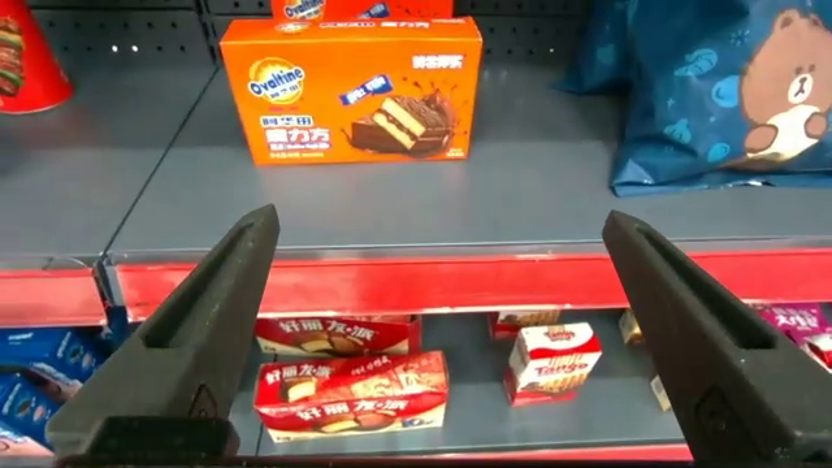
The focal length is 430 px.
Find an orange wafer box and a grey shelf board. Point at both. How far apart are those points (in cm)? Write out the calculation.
Orange wafer box: pixel (354, 90), depth ≈ 31.4 cm
Grey shelf board: pixel (614, 416), depth ≈ 62.6 cm
Difference across the image ≈ 50.5 cm
Depth difference = 62.6 - 31.4 = 31.2 cm
Straight-line distance = √(difference across the image² + depth difference²) = √(50.5² + 31.2²) = 59.4 cm
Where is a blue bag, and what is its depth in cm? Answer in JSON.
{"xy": [732, 98], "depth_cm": 29.2}
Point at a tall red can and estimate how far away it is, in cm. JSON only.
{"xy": [35, 89], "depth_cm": 39.1}
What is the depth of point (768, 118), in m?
0.297
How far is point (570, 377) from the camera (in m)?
0.589
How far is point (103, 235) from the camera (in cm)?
29.1
